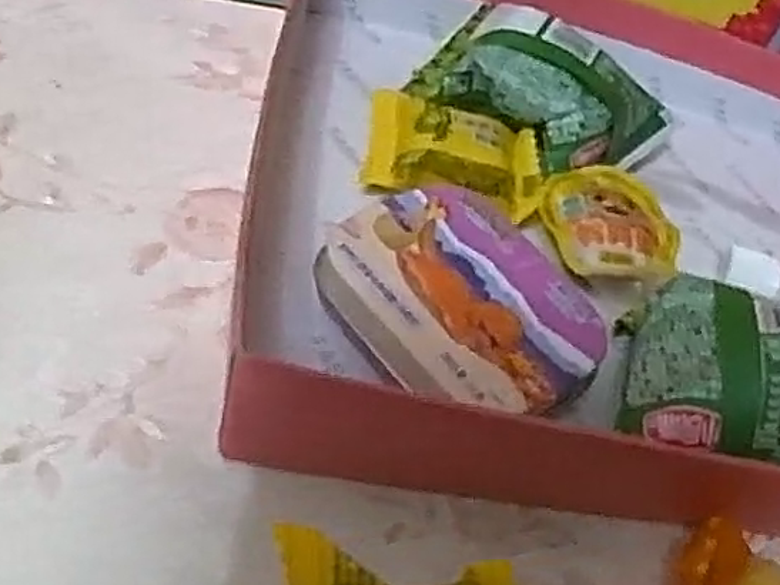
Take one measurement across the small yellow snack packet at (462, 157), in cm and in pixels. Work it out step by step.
Physical span ≈ 4.6 cm
Endpoints: (370, 137), (540, 175)
Apparent span = sqrt((540 - 370)^2 + (175 - 137)^2) = 174 px
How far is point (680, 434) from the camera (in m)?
0.167
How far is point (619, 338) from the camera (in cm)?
20.8
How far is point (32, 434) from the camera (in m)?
0.157
